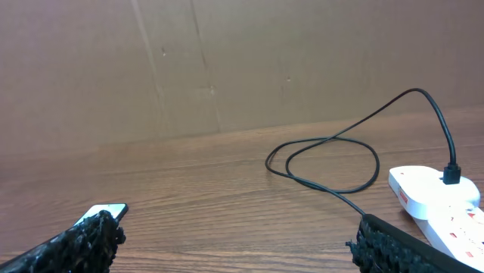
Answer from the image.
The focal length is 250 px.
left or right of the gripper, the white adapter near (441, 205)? right
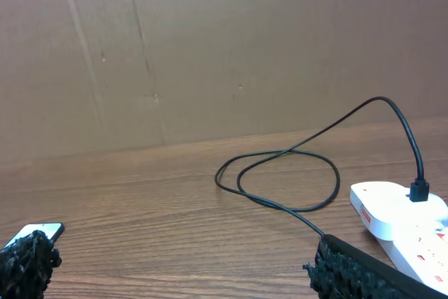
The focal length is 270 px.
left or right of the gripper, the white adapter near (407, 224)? right
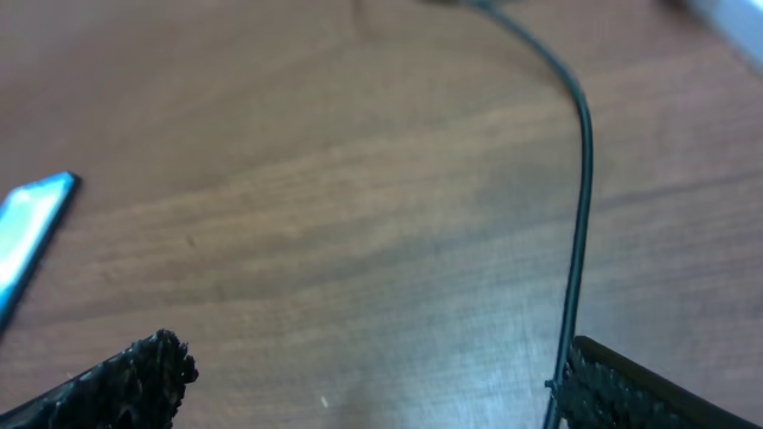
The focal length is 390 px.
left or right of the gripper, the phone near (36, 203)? left
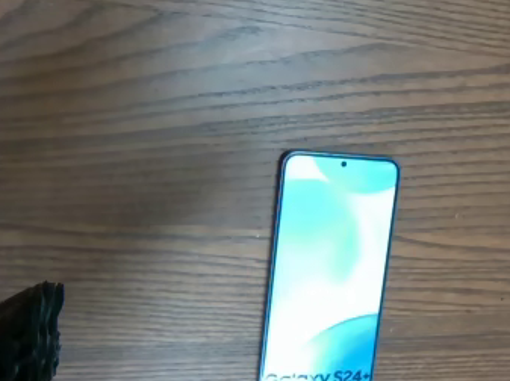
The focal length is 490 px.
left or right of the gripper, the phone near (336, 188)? right
